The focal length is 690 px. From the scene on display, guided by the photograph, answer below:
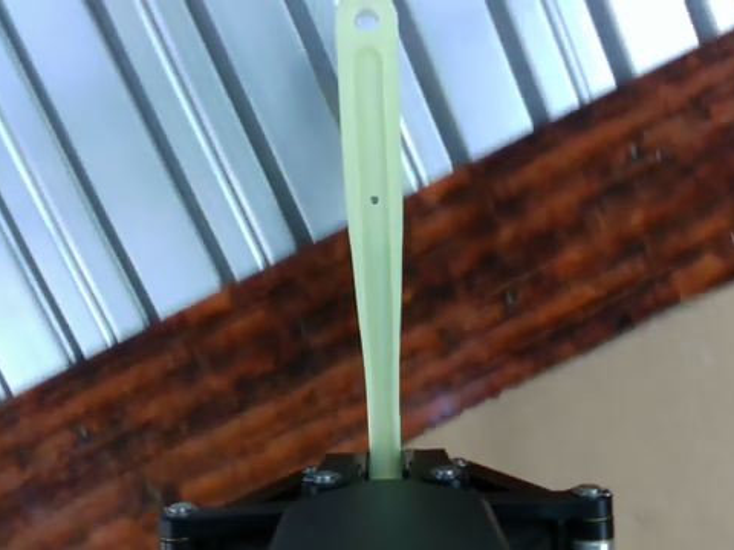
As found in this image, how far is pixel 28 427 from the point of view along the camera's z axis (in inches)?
12.32

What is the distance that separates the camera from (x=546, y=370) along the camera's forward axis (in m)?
0.300

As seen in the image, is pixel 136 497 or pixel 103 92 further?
pixel 136 497

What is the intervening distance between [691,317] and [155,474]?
24.7 centimetres

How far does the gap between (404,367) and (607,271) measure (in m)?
0.097

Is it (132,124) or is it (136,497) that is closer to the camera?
(132,124)

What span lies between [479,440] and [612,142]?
0.461 feet

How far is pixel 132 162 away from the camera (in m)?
0.295

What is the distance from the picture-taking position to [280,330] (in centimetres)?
30.2

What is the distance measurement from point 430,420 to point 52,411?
167 millimetres

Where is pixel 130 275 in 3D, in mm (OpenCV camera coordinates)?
(-101, 0, 302)

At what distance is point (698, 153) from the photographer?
0.285m

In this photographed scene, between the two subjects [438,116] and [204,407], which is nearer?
[438,116]

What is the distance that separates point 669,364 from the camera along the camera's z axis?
0.297 metres

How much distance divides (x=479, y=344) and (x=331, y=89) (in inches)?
4.94

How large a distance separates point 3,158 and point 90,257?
0.176 feet

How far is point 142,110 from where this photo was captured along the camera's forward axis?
11.49 inches

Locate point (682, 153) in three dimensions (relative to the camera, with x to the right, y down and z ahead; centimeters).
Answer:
(13.2, -5.1, 28.5)

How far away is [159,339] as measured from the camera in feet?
1.001

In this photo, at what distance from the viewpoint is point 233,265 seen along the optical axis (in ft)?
0.982

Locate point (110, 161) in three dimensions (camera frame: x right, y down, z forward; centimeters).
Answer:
(-10.7, -4.8, 29.5)
